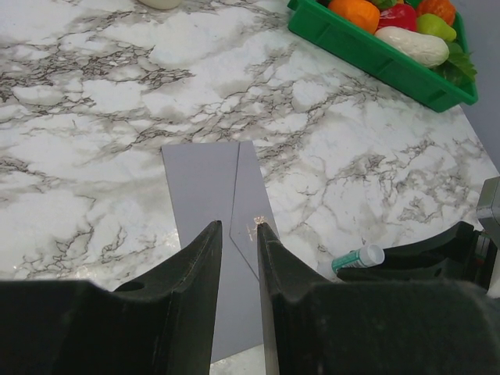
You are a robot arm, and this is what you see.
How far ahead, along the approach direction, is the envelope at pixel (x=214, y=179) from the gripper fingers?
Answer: roughly 14.6 centimeters
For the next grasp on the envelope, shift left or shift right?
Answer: left
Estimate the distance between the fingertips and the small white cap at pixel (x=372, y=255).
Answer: roughly 18.8 centimeters
